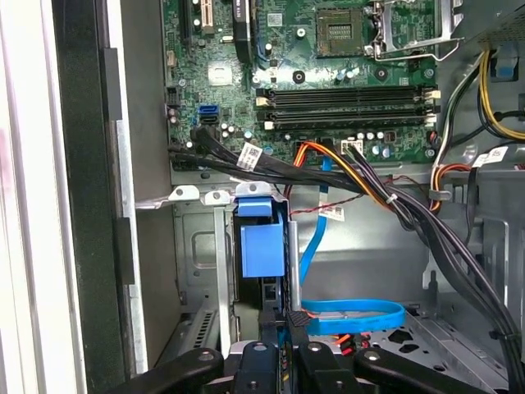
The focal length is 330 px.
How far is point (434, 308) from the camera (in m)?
0.322
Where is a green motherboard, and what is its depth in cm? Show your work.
Location: (307, 43)
Edges: (166, 81), (435, 81)
Size in pixels = 435 - 166 = 269 px
Actual size ~ 24.6 cm
Distance = focal length * actual size / size in pixels = 330 * 24.6 / 269 = 30.2 cm
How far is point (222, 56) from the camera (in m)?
0.294
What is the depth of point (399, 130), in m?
0.300
